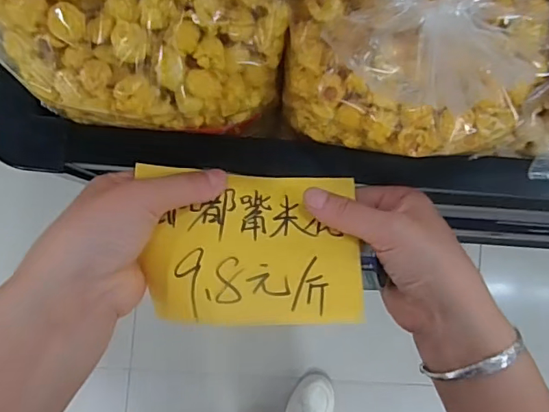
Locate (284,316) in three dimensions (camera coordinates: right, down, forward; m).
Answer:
(0.006, 0.063, 0.278)

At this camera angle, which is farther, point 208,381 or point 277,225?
point 208,381

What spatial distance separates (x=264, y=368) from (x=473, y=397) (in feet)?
2.87

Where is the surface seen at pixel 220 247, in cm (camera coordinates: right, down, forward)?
(-3.2, 2.5, 29.9)

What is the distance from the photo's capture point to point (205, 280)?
29.2 centimetres

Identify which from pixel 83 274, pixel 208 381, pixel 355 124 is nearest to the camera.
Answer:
pixel 83 274

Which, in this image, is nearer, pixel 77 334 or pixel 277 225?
pixel 77 334

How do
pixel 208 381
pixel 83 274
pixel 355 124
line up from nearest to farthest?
pixel 83 274, pixel 355 124, pixel 208 381

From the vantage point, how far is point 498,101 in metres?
0.27

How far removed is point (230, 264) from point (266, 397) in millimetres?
906

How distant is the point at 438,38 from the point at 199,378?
0.98m

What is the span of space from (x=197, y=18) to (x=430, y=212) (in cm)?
17.9

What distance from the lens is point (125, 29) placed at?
272mm

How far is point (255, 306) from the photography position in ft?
0.92

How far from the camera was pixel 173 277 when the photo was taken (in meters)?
0.30

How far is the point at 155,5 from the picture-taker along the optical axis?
0.890 feet

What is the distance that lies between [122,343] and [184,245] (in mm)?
902

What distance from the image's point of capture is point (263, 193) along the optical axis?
321 millimetres

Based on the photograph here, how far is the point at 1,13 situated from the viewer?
0.872ft

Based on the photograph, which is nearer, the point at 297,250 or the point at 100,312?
the point at 100,312

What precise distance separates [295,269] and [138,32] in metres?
0.16

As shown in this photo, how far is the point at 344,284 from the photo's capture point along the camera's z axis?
0.938ft

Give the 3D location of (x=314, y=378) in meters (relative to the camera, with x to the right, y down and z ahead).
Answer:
(0.091, 0.389, 1.093)
